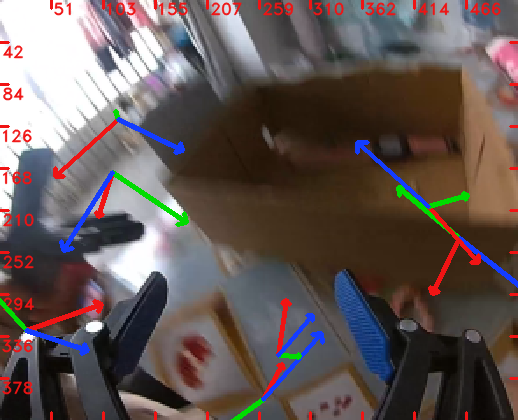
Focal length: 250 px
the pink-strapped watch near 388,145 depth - 270mm
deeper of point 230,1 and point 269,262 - point 230,1
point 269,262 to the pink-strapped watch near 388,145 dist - 198mm
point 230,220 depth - 213mm
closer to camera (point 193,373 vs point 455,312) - point 455,312
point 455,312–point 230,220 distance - 211mm
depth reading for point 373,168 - 277mm
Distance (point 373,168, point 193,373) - 300mm
